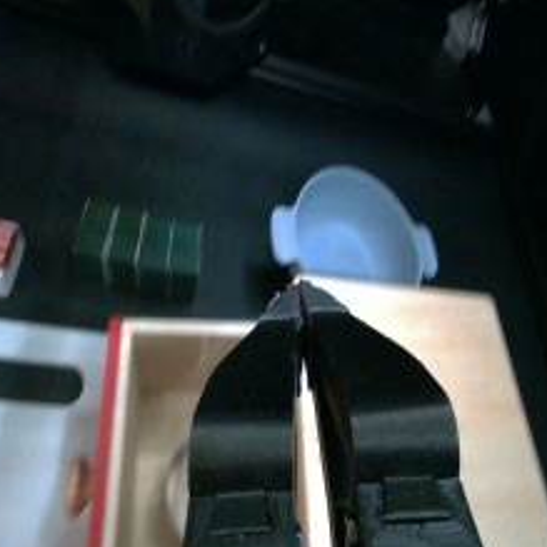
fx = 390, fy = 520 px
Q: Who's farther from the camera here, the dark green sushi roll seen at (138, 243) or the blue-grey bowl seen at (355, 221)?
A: blue-grey bowl
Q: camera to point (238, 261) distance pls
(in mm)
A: 333
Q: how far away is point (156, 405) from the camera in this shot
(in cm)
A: 25.4
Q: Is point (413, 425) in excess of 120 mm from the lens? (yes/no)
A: no
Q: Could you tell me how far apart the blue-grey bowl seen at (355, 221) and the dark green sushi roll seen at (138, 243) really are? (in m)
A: 0.186
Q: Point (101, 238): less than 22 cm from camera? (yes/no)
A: no
